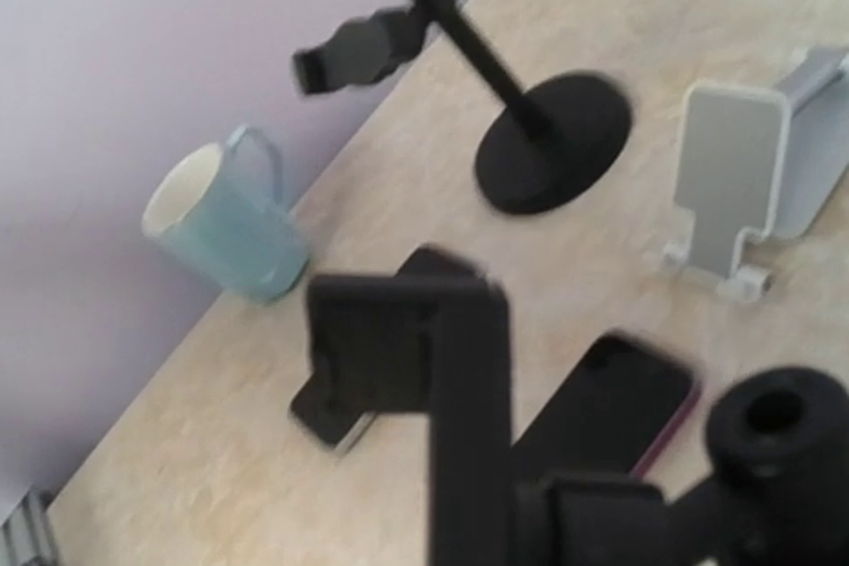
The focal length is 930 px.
Is the white folding stand @ [766, 153] farther from or closer to the camera than the teal mug? State which. Answer in JSON.
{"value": "closer"}

With respect to the teal mug, is the white folding stand @ [766, 153] on the right or the left as seen in the photo? Answer in JSON.
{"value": "right"}

Given that the teal mug won't move, must the short black stand @ [560, 131] go left or right to reach it? Answer in JSON.
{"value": "left"}

